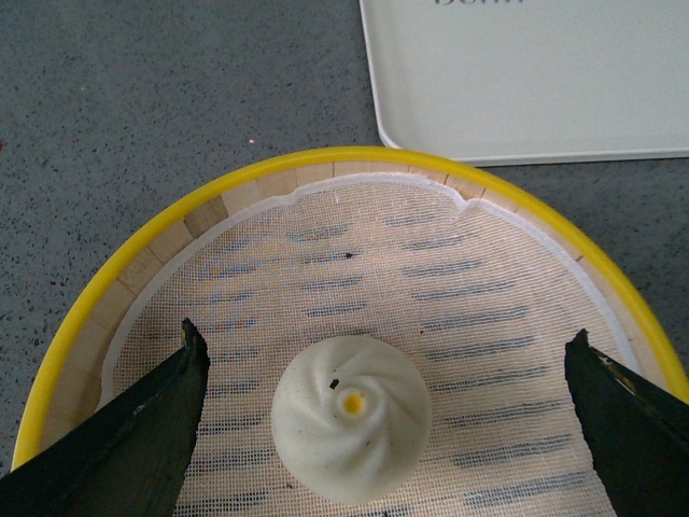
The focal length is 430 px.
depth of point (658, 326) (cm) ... 15.3
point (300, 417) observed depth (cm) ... 14.1
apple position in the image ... can't see any apple
